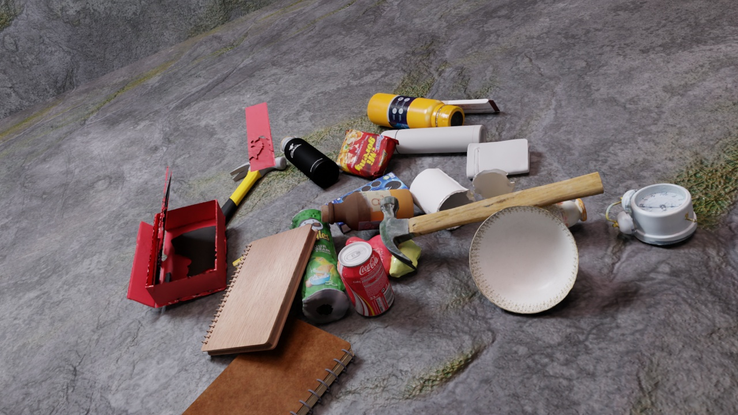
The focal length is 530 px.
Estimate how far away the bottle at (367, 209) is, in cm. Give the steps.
Edges: (321, 213), (413, 206)
Real size across the line of sight ≈ 16.1 cm
Size in pixels = √((413 - 321)² + (213 - 206)²) = 92 px
Distance from the camera = focal length · real size / size in pixels = 530 · 16.1 / 92 = 92.8 cm
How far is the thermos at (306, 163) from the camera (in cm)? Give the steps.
Edges: (281, 141), (336, 181)
Real size across the line of sight ≈ 15.3 cm
Size in pixels = √((336 - 281)² + (181 - 141)²) = 68 px
Distance from the camera = focal length · real size / size in pixels = 530 · 15.3 / 68 = 119.2 cm
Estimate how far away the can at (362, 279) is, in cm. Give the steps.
Edges: (349, 244), (381, 314)
Real size across the line of sight ≈ 11.4 cm
Size in pixels = √((381 - 349)² + (314 - 244)²) = 77 px
Distance from the camera = focal length · real size / size in pixels = 530 · 11.4 / 77 = 78.5 cm
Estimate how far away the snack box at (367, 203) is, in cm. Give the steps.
Edges: (323, 220), (410, 191)
Real size across the line of sight ≈ 17.5 cm
Size in pixels = √((410 - 323)² + (220 - 191)²) = 92 px
Distance from the camera = focal length · real size / size in pixels = 530 · 17.5 / 92 = 100.8 cm
